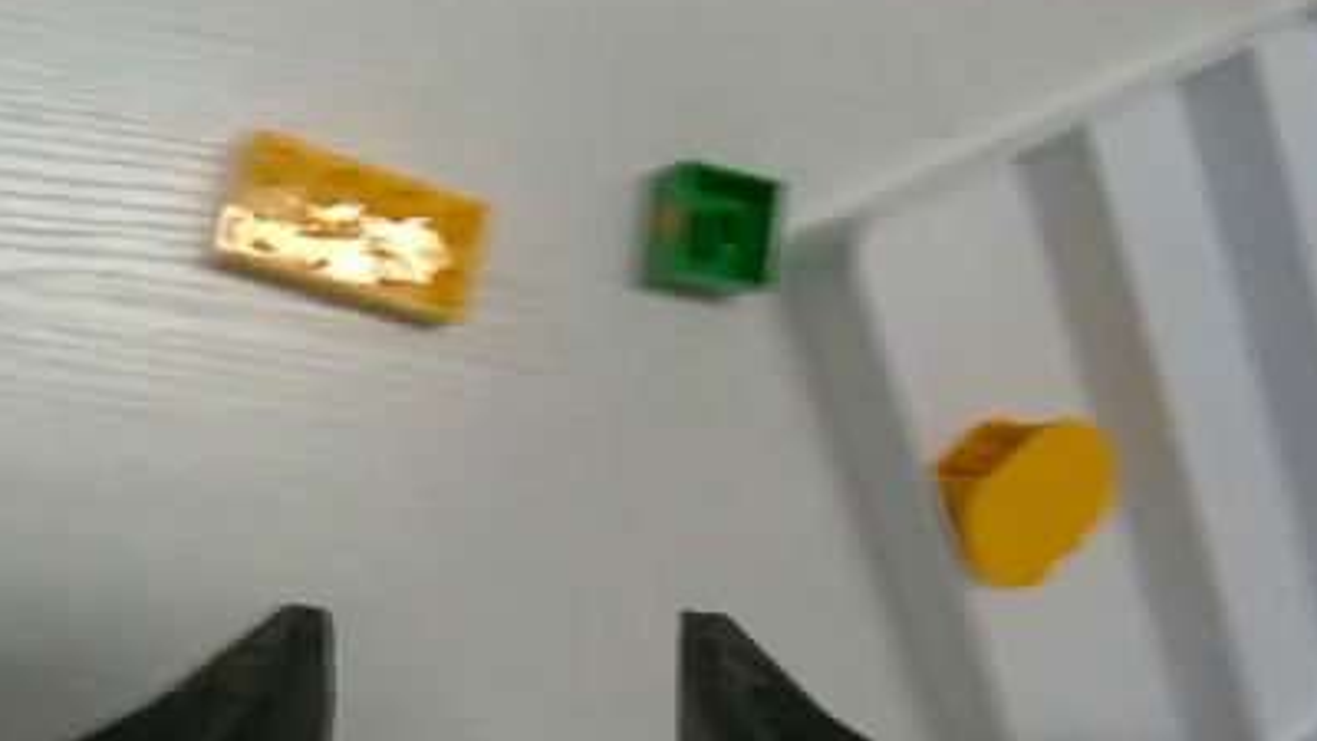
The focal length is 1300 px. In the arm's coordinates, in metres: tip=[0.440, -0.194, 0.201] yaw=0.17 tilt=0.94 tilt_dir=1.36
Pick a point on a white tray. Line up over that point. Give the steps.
White tray: at (1216, 265)
Where the gripper would land: (185, 534)
Offset right in the image ≈ 0.355 m
Offset up in the image ≈ 0.086 m
Image right, in the arm's axes = (cos(yaw), sin(yaw)) = (cos(0.17), sin(0.17)) = (0.986, 0.169)
Image up, in the arm's axes = (-sin(yaw), cos(yaw)) = (-0.169, 0.986)
Move = offset right × image right + offset up × image up = 0.355 × (0.986, 0.169) + 0.086 × (-0.169, 0.986) = (0.335, 0.145) m
Goal = tip + move = (0.440, -0.194) + (0.335, 0.145) = (0.775, -0.049) m
Length of the move = √(0.335² + 0.145²) = 0.365 m
Lined up to begin with (within 0.02 m)? 0.365 ≥ 0.02, so no
